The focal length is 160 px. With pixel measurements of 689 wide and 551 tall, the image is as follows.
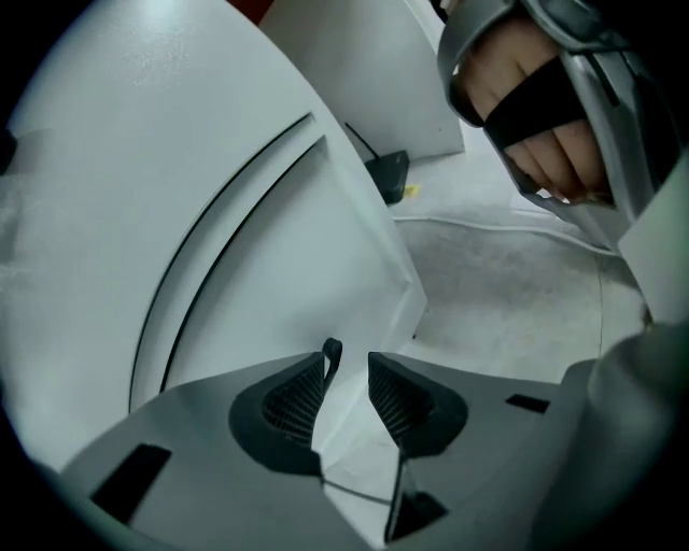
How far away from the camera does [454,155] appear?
391mm

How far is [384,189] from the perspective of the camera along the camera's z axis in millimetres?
411

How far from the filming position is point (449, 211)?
1.044 feet

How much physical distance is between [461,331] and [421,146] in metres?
0.571

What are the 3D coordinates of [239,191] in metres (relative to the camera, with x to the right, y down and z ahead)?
(-0.039, -0.030, 0.049)

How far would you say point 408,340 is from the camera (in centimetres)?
23.5

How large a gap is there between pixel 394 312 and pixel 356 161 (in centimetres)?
15.9

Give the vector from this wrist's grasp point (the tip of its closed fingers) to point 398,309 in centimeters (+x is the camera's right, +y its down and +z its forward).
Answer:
(5.4, -1.1, 7.9)

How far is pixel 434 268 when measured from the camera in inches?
11.03

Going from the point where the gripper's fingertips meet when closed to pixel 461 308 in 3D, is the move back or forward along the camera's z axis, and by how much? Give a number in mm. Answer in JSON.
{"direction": "forward", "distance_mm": 113}

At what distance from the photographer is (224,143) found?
3.9cm

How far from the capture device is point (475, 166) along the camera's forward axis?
0.330m

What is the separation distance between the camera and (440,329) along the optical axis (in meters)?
0.226

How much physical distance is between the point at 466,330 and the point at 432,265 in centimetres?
13.2

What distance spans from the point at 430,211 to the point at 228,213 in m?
0.404

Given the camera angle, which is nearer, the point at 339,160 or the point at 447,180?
the point at 339,160

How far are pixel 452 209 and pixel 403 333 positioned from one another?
11.71 inches

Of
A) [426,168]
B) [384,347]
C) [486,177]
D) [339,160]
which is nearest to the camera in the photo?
[339,160]

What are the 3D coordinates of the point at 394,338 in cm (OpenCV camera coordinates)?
(6.0, 8.2, 19.4)

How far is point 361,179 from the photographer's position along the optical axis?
0.097 metres

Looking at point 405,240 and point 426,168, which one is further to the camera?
point 426,168

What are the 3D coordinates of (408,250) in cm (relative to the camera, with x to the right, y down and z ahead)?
(13.0, -5.1, 33.1)

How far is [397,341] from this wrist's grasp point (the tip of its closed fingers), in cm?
11.8

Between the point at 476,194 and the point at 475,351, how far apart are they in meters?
0.336

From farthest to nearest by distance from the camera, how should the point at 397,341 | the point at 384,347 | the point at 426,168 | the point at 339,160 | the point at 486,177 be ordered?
1. the point at 426,168
2. the point at 486,177
3. the point at 397,341
4. the point at 384,347
5. the point at 339,160

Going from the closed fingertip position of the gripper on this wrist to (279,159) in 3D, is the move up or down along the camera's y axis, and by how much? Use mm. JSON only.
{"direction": "up", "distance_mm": 101}
